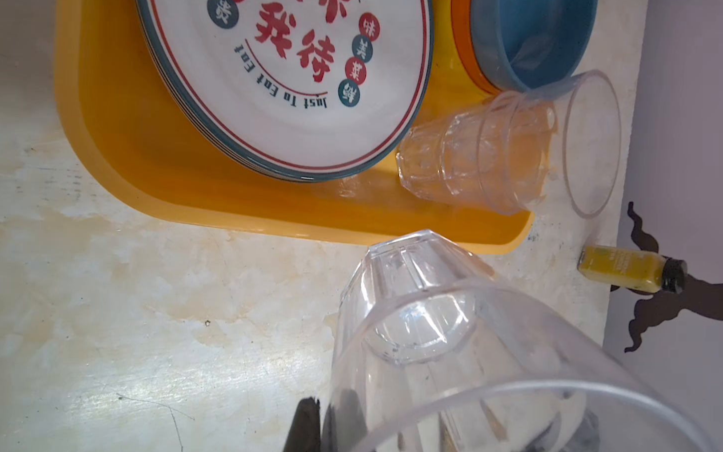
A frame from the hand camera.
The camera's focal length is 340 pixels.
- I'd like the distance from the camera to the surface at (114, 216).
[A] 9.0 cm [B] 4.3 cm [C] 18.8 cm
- [C] 18.8 cm
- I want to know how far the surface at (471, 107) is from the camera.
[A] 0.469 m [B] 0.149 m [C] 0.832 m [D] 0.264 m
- [D] 0.264 m
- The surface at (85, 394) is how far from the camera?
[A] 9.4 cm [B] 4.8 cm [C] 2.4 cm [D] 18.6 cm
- [D] 18.6 cm
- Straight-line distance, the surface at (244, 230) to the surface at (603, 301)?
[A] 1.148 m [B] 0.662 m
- [B] 0.662 m
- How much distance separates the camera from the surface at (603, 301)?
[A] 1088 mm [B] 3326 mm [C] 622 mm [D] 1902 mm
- [C] 622 mm
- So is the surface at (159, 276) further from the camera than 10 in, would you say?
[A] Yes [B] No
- [B] No
